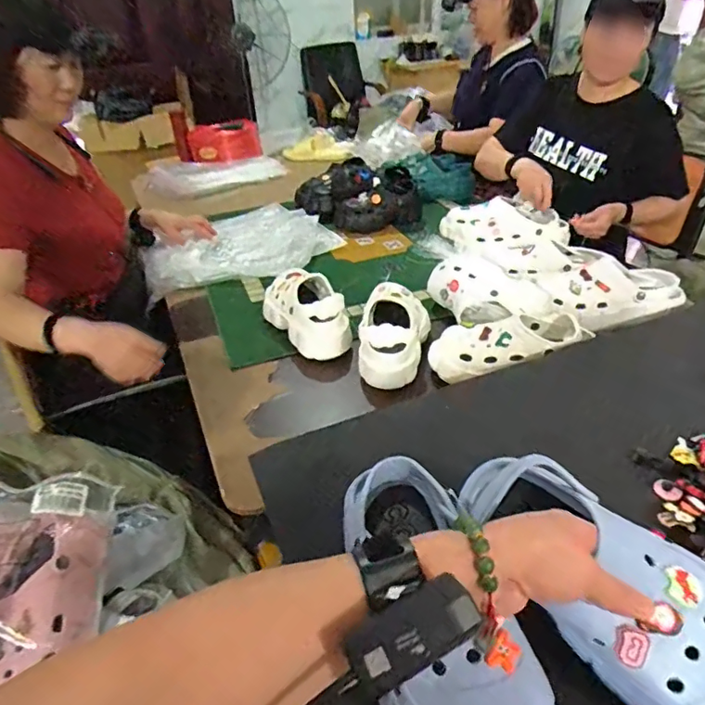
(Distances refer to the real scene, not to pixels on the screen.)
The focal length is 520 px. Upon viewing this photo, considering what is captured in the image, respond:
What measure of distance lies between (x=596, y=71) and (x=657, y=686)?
126.4 cm

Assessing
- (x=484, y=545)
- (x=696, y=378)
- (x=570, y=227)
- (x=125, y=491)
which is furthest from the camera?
(x=570, y=227)

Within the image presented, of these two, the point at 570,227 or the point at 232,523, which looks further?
the point at 570,227

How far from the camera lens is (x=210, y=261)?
117.6cm

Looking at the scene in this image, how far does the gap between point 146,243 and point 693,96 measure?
7.411 ft

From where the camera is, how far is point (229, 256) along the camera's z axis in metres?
1.240

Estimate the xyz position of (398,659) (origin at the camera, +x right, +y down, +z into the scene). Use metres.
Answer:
(0.023, 0.153, 0.262)

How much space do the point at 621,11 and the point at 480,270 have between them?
0.694 m

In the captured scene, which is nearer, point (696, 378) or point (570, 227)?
point (696, 378)

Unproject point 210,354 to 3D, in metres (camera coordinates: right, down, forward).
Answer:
(-0.289, 0.005, 1.066)

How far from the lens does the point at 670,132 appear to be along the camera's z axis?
1207mm

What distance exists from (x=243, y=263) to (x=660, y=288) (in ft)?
2.821

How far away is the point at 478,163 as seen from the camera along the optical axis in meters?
1.467

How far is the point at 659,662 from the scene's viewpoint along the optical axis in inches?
13.30

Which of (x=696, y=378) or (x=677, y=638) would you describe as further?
(x=696, y=378)

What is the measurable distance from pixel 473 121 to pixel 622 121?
2.031ft

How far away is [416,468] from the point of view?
491mm

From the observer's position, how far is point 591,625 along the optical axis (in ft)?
1.169

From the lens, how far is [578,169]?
1.290 meters

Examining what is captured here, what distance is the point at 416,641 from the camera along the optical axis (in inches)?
10.39

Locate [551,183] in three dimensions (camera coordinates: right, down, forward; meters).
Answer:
(0.466, -0.397, 1.229)

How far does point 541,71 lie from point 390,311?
1137 mm

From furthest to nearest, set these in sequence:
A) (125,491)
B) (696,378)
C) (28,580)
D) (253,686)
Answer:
1. (125,491)
2. (696,378)
3. (28,580)
4. (253,686)
